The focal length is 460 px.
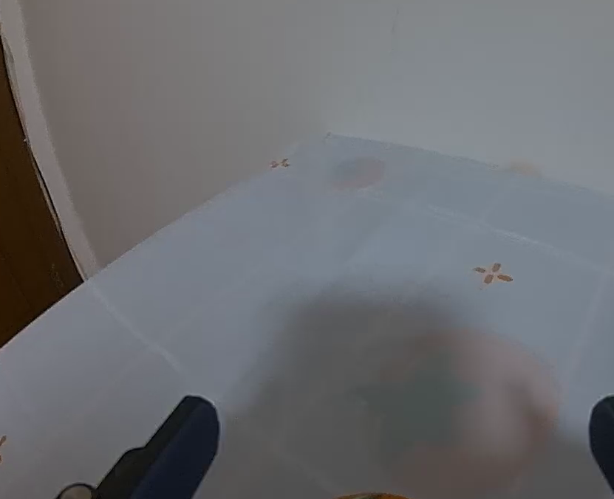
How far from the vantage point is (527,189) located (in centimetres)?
30.2

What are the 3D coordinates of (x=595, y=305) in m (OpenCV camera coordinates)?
(0.147, 0.029, 0.196)

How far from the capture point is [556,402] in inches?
6.20

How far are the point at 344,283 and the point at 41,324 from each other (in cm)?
20.4

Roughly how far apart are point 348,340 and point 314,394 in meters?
0.034

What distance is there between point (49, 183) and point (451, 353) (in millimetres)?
1430

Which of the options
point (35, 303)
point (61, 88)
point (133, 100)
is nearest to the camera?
point (133, 100)

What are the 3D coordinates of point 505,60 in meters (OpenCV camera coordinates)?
(0.139, -0.142, 0.288)

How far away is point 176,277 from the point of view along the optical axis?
27.8 centimetres

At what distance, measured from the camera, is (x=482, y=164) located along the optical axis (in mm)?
344

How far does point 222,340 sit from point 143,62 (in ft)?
1.780

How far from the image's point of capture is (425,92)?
34.9cm

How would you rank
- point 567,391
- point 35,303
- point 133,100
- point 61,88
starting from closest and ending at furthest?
1. point 567,391
2. point 133,100
3. point 61,88
4. point 35,303

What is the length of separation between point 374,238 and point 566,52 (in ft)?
0.615

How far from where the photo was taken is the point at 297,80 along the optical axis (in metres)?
0.435

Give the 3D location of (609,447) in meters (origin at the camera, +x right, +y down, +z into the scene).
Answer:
(0.066, 0.045, 0.077)

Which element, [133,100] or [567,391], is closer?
[567,391]

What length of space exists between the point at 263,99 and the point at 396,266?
30.7cm

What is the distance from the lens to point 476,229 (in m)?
0.270

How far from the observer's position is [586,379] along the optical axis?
0.163 m

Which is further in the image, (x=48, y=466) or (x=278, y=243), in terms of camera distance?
(x=278, y=243)

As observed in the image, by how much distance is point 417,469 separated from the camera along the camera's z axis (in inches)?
5.87

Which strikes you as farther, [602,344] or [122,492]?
[602,344]
